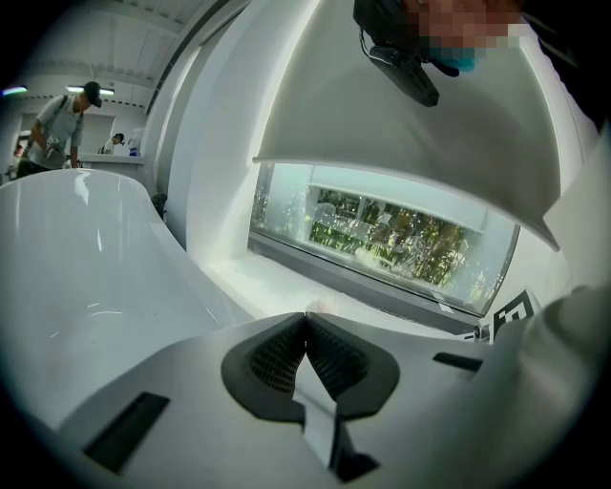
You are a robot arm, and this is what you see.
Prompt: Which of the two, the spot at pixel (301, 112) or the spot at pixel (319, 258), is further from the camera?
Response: The spot at pixel (319, 258).

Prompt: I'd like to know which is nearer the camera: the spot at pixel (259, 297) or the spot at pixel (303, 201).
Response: The spot at pixel (259, 297).

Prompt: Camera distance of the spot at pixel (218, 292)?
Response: ~282 millimeters.

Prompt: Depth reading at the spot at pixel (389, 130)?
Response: ~218 millimeters.

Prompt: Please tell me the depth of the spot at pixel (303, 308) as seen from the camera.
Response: ~315 millimeters.

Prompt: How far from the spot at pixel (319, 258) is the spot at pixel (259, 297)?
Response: ~253 millimeters.

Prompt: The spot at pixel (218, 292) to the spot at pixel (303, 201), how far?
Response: ~580 millimeters.

